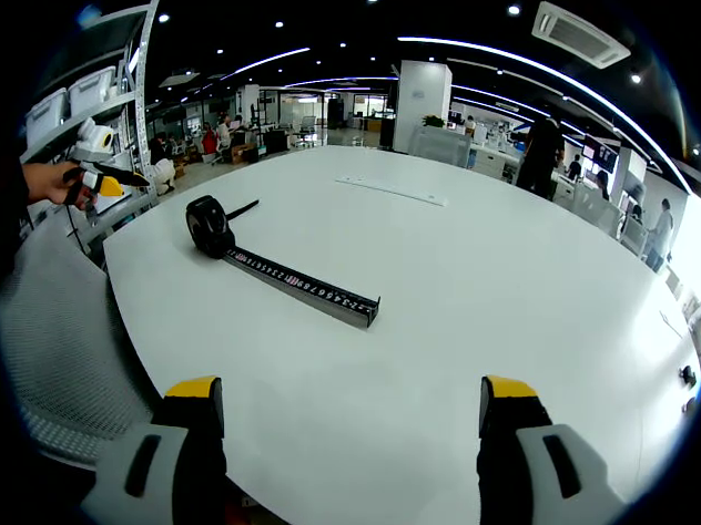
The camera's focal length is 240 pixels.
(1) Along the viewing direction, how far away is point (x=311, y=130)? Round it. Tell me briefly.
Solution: Close to 521 centimetres.
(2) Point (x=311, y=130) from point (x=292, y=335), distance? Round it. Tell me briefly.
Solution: About 613 centimetres apart.
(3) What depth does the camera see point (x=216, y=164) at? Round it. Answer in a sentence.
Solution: The camera is 392 centimetres from point (x=216, y=164).
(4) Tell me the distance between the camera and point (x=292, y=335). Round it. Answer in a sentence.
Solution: Its depth is about 22 centimetres.
